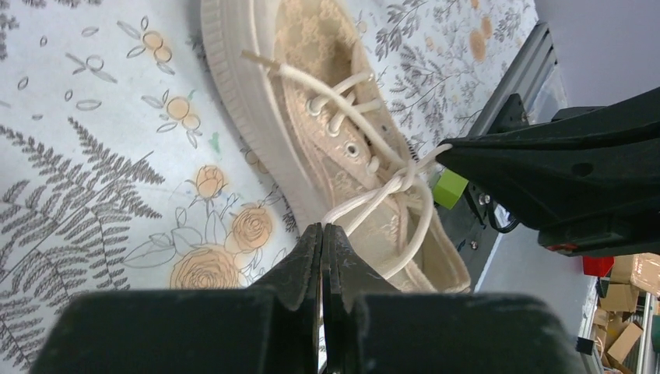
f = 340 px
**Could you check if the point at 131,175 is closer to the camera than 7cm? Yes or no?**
no

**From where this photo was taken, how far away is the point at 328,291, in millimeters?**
Approximately 78mm.

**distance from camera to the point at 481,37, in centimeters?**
Depth: 42.0cm.

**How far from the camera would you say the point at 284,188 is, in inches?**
Looks like 8.3in.

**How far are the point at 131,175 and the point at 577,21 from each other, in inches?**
Approximately 27.3in.

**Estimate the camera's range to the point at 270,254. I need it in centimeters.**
About 22.0cm from the camera.

